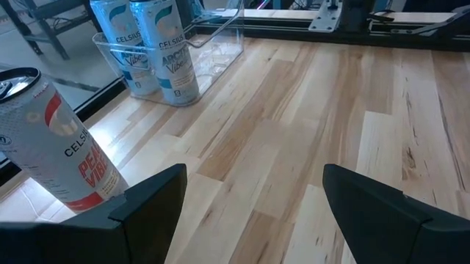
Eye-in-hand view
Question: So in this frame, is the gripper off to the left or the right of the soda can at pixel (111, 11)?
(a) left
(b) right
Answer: (b) right

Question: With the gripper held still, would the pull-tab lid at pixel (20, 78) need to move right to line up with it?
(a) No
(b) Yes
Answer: (b) Yes

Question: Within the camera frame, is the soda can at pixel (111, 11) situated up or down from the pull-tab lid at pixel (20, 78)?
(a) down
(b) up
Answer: (b) up

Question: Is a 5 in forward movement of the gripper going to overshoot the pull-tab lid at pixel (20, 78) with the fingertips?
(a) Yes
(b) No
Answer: (a) Yes

